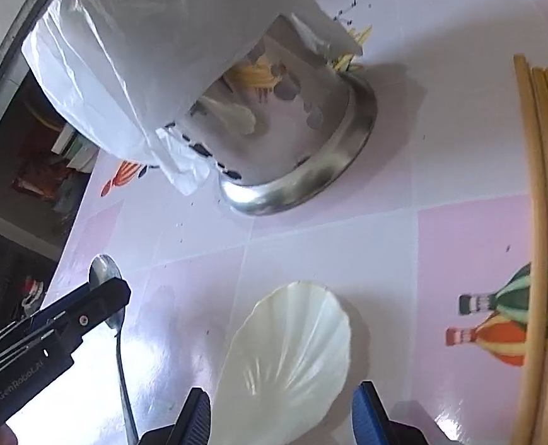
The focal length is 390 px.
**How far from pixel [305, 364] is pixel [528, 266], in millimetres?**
99 mm

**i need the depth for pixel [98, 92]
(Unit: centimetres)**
15.4 cm

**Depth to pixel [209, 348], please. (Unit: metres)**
0.201 m

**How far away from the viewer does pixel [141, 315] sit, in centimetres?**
26.1 cm

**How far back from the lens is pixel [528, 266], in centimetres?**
12.2 cm

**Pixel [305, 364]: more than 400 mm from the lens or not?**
No

